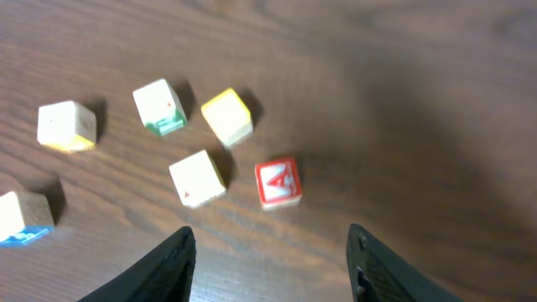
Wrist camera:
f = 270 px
Asked to hand over the left-hand one of the two as seen in the picture, which would you give, the red-edged block at (277, 174) or the green-edged block at (172, 122)?
Options: the red-edged block | the green-edged block

the green-edged block

Sorting the image centre and the green-edged block at (172, 122) by x ascending, which comes first, the centre or the object?
Options: the object | the centre

the object

In pixel coordinates where y counts downward from the top row, which of the red-edged block at (277, 174) or the green-edged block at (172, 122) has the smaller y value?
Options: the red-edged block | the green-edged block

the green-edged block

Looking from the bottom of the picture upward, is the red-edged block at (277, 174) seen later than the green-edged block at (172, 122)?
Options: no | yes

no

